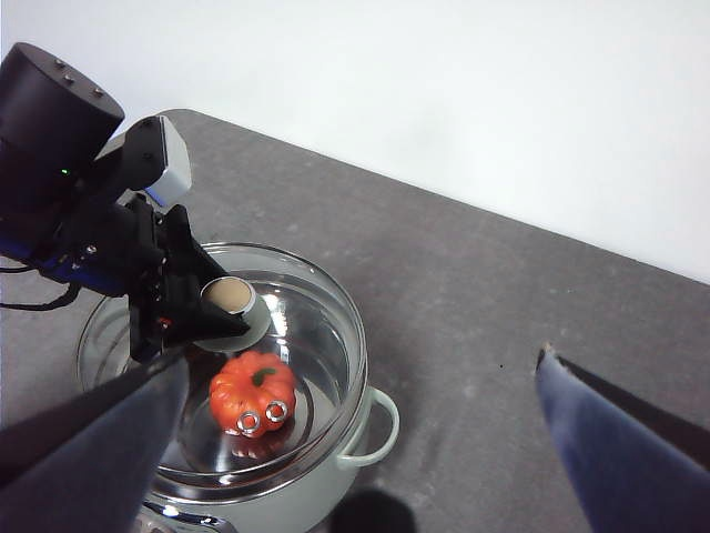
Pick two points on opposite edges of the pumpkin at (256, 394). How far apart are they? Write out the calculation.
Real size: about 7.7 cm
Endpoints: (209, 394), (294, 394)
Apparent size = 294 - 209 = 85 px
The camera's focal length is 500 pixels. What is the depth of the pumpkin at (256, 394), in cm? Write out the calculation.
Depth = focal length * real size / apparent size = 500 * 7.7 / 85 = 45.3 cm
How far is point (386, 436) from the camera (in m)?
0.545
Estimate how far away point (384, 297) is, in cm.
69.0
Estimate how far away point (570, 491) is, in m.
0.511
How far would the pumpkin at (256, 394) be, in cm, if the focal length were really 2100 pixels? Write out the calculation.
Depth = focal length * real size / apparent size = 2100 * 7.7 / 85 = 190.2 cm
